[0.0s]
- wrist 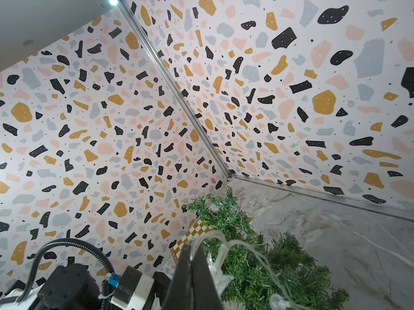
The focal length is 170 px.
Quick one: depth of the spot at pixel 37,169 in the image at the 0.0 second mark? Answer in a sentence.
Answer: Measured from the camera, the spot at pixel 37,169 in the image at the 0.0 second mark is 59.5 centimeters away.
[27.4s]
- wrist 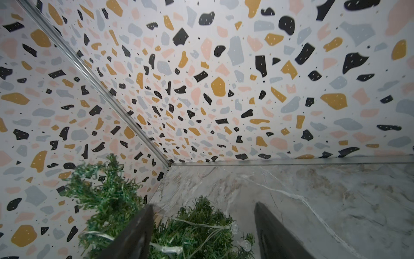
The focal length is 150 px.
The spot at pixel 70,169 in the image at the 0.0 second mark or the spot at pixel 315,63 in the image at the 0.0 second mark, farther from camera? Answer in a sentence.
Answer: Of the two, the spot at pixel 70,169 in the image at the 0.0 second mark and the spot at pixel 315,63 in the image at the 0.0 second mark, the farther is the spot at pixel 70,169 in the image at the 0.0 second mark.
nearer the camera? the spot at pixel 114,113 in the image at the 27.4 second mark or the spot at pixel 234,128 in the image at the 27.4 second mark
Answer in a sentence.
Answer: Between the spot at pixel 114,113 in the image at the 27.4 second mark and the spot at pixel 234,128 in the image at the 27.4 second mark, the one more in the foreground is the spot at pixel 234,128 in the image at the 27.4 second mark.
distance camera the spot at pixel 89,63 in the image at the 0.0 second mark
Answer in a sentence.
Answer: The picture puts the spot at pixel 89,63 in the image at the 0.0 second mark at a depth of 67.0 centimeters.
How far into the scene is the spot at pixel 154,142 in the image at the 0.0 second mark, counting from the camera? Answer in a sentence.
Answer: Relative to the camera, the spot at pixel 154,142 in the image at the 0.0 second mark sits at a depth of 83.6 centimeters.
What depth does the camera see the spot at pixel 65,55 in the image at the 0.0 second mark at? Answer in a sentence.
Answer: The distance from the camera to the spot at pixel 65,55 in the image at the 0.0 second mark is 62.6 centimeters.
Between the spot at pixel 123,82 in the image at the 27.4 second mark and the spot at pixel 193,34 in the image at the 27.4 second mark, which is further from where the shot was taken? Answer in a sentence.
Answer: Comparing how far the spot at pixel 193,34 in the image at the 27.4 second mark and the spot at pixel 123,82 in the image at the 27.4 second mark are from the camera, the farther is the spot at pixel 123,82 in the image at the 27.4 second mark.
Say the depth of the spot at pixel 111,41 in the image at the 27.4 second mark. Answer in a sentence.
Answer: The spot at pixel 111,41 in the image at the 27.4 second mark appears at a camera distance of 55.7 centimeters.
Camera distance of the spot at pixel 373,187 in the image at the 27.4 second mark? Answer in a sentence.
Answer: The spot at pixel 373,187 in the image at the 27.4 second mark appears at a camera distance of 35.9 centimeters.
